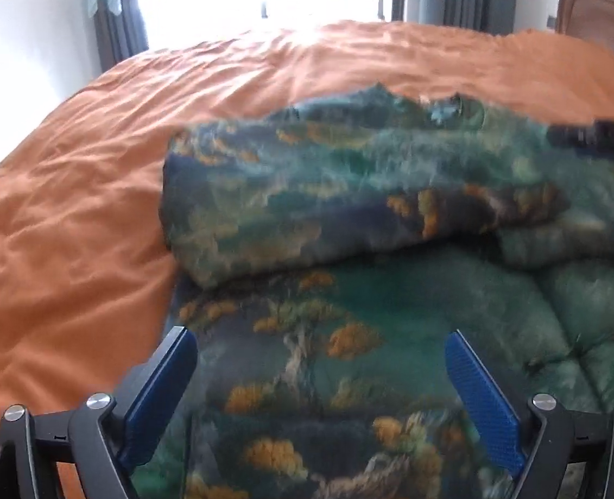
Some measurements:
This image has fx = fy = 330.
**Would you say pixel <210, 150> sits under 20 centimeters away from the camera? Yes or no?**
no

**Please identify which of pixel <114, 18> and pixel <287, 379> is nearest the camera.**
Going with pixel <287, 379>.

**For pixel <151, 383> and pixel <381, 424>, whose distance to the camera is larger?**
Pixel <381, 424> is farther.

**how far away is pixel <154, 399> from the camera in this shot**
It's roughly 7.9 centimeters from the lens.

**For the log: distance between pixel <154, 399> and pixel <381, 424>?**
I get 10.7 centimeters.

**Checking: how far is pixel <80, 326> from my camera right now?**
Approximately 19.7 centimeters.

